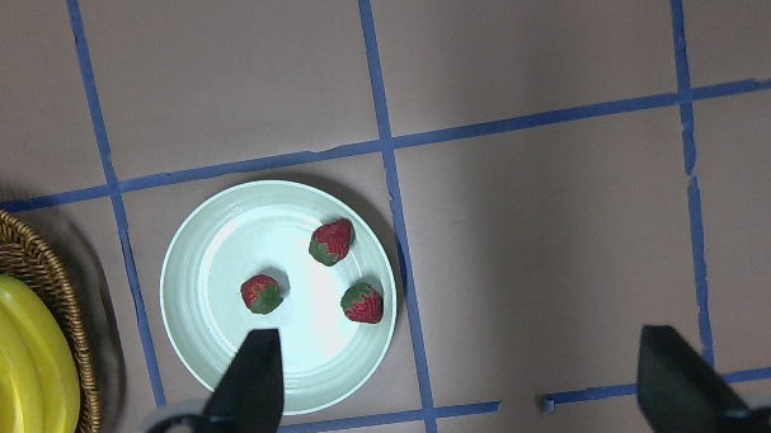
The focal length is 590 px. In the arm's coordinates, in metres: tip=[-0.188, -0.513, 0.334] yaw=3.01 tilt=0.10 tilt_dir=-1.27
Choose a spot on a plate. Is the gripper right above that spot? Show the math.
Plate: pixel (252, 227)
Going straight down, the gripper lands at: (458, 201)
Gap right in the image ~ -0.172 m
Gap up in the image ~ -0.021 m
Image right, in the arm's axes = (cos(yaw), sin(yaw)) = (cos(3.01), sin(3.01)) = (-0.991, 0.131)
Image up, in the arm's axes = (-sin(yaw), cos(yaw)) = (-0.131, -0.991)
Move = gap right * image right + gap up * image up = -0.172 * (-0.991, 0.131) + (-0.021) * (-0.131, -0.991) = (0.173, -0.002) m
New position = tip + move = (-0.188, -0.513) + (0.173, -0.002) = (-0.015, -0.515) m
Distance to move = sqrt(0.173**2 + (-0.002)**2) = 0.173 m
Lined up (within 0.02 m)? 0.173 >= 0.02, so no
